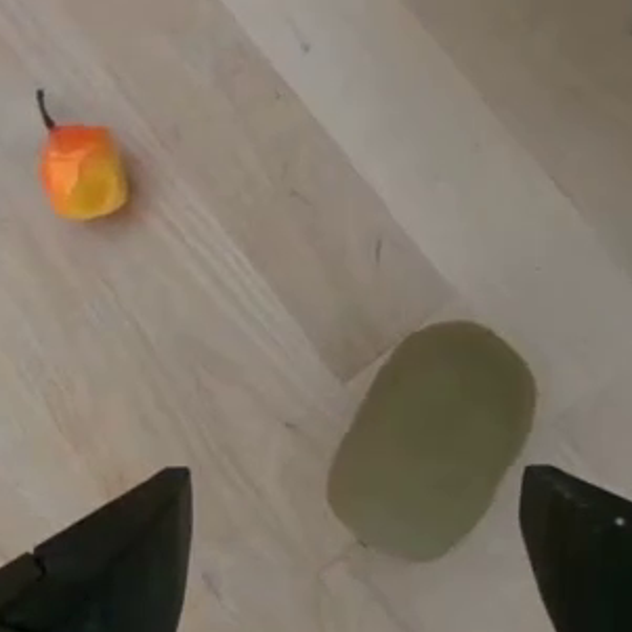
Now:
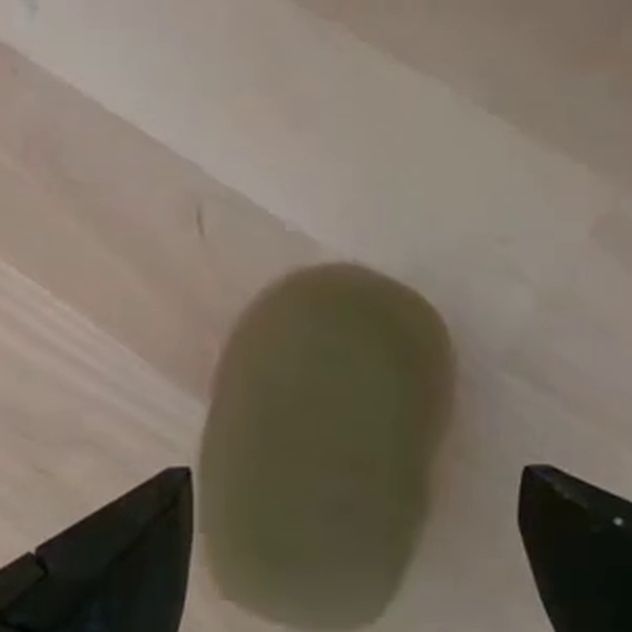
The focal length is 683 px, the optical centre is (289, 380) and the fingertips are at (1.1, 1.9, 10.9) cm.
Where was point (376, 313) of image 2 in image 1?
[495, 369]
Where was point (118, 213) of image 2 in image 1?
[321, 225]
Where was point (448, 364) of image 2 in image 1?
[524, 414]
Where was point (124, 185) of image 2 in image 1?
[332, 207]
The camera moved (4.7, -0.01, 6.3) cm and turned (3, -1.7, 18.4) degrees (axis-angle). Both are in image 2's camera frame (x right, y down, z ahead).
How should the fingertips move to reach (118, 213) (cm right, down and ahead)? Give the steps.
Match in image 1: (321, 225)
Lens distortion: small
With the camera's turn undone = (321, 225) rotated by (-3, 1.7, -18.4) degrees = (296, 256)
Disparity in x = 296 - 118 = 178 px
Pixels from centre = 296 - 289 = 7 px
Depth = (focal length * move right - pixels from centre * move ahead) / disparity = (683 * 4.7 - 7 * 6.3) / 178 = (3210.1 - 44.1) / 178 = 3166 / 178 = 17.8 cm
Right of the camera = (x - centre x) * depth / focal length = (118 - 289) * 17.8 / 683 = -4.5 cm
Down from the camera = (y - centre y) * depth / focal length = (213 - 380) * 17.8 / 683 = -4.4 cm
From the fingertips = (right, down, depth) - fingertips = (-4.5, -4.4, 17.8) - (1.1, 1.9, 10.9) = (-5.6, -6.3, 6.9) cm
Between the fingers? no
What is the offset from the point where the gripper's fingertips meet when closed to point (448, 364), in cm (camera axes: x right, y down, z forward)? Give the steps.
Match in image 1: (524, 414)
Lens distortion: small
With the camera's turn undone = (524, 414) rotated by (-3, 1.7, -18.4) degrees = (551, 370)
Disparity in x = 551 - 448 = 103 px
Pixels from centre = 551 - 289 = 262 px
Depth = (focal length * move right - pixels from centre * move ahead) / disparity = (683 * 4.7 - 262 * 6.3) / 103 = (3210.1 - 1650.6) / 103 = 1559.5 / 103 = 15.1 cm
Right of the camera = (x - centre x) * depth / focal length = (448 - 289) * 15.1 / 683 = 3.5 cm
Down from the camera = (y - centre y) * depth / focal length = (364 - 380) * 15.1 / 683 = -0.4 cm
From the fingertips = (right, down, depth) - fingertips = (3.5, -0.4, 15.1) - (1.1, 1.9, 10.9) = (2.4, -2.3, 4.2) cm
Between the fingers? no
